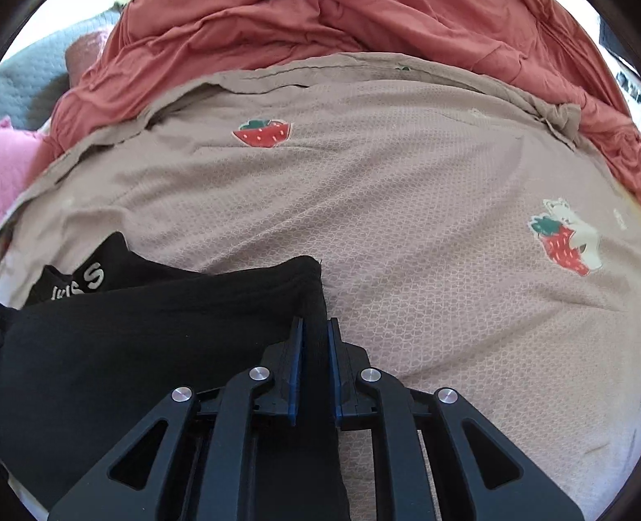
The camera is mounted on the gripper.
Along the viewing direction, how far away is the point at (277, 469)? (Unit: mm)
77 mm.
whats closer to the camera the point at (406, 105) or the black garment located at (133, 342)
The black garment located at (133, 342).
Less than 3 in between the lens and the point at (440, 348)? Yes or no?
No.
